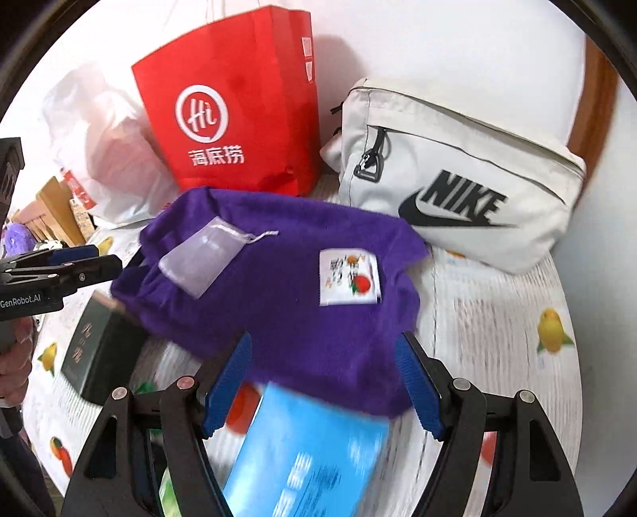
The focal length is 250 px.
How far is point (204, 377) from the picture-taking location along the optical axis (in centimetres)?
7.5

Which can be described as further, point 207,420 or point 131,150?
point 131,150

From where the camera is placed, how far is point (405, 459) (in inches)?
6.01

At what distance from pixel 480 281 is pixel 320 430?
243 millimetres

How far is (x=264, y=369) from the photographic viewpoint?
7.82 inches

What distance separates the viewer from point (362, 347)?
0.687 ft

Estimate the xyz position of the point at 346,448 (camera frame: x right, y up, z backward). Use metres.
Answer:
(0.014, -0.108, -0.121)

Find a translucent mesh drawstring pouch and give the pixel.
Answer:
(202, 259)

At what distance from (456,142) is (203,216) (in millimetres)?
342

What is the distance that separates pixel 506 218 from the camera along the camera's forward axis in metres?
0.211

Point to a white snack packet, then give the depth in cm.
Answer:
(348, 278), 25.5 cm

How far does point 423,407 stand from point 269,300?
7.89 inches

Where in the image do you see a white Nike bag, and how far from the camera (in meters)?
(458, 179), 0.214 meters

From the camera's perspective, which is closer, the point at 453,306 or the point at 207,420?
the point at 207,420

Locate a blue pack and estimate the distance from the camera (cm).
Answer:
(311, 453), 12.0 cm

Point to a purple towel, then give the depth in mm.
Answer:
[286,310], 243 mm

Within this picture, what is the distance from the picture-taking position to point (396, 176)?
243 mm

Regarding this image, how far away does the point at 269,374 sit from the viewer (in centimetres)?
18.9

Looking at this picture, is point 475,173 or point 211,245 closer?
point 475,173

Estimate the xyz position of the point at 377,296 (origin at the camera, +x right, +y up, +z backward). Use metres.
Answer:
(0.055, -0.026, -0.244)

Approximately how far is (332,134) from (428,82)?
17.4 centimetres

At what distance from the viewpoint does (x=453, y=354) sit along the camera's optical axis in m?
0.205
